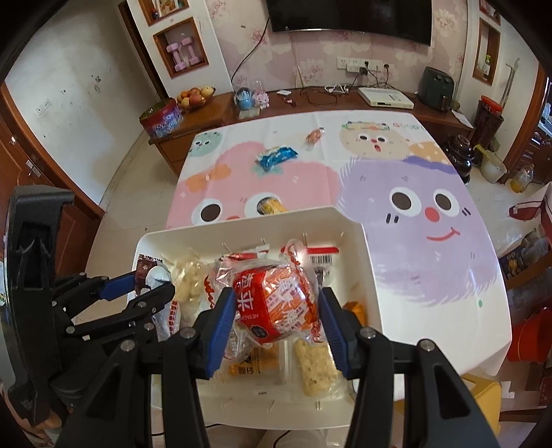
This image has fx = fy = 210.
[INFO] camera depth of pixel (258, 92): 112.2cm
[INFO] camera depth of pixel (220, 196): 40.0cm
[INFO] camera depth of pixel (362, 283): 22.3cm
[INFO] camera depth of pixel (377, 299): 18.1cm
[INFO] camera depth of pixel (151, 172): 163.1cm
